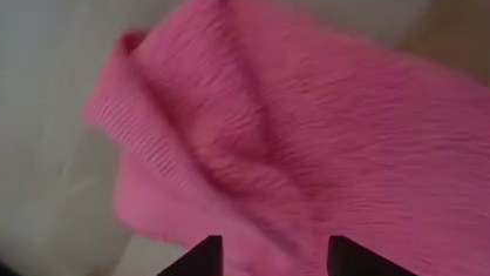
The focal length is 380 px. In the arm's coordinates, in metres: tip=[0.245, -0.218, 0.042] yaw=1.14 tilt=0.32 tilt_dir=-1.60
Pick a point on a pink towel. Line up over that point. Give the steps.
Pink towel: pixel (299, 136)
Going straight down, the gripper lands at: (307, 185)
Error right in the image ~ -0.005 m
Error up in the image ~ 0.020 m
Image right, in the arm's axes = (cos(yaw), sin(yaw)) = (cos(1.14), sin(1.14)) = (0.418, 0.909)
Image up, in the arm's axes = (-sin(yaw), cos(yaw)) = (-0.909, 0.418)
Move = error right * image right + error up * image up = -0.005 * (0.418, 0.909) + 0.020 * (-0.909, 0.418) = (-0.020, 0.004) m
New position = tip + move = (0.245, -0.218) + (-0.020, 0.004) = (0.225, -0.214) m
Distance to move = sqrt((-0.020)**2 + 0.004**2) = 0.02040 m
Lined up already (within 0.02 m)? 0.02040 >= 0.02, so no
